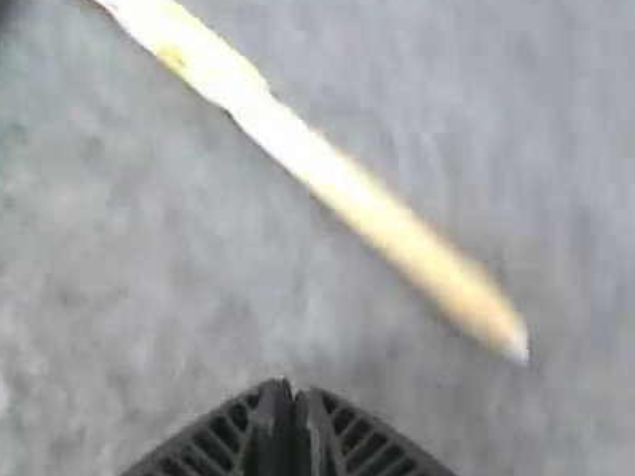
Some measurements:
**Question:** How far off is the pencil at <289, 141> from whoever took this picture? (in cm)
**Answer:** 17.2 cm

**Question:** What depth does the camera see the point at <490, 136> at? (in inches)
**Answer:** 7.6 in

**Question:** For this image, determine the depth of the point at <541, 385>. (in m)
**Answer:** 0.177 m

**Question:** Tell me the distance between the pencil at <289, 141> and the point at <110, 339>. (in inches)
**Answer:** 2.4 in

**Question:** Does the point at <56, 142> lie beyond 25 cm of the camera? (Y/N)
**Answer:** N

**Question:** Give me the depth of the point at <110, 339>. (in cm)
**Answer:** 15.3 cm

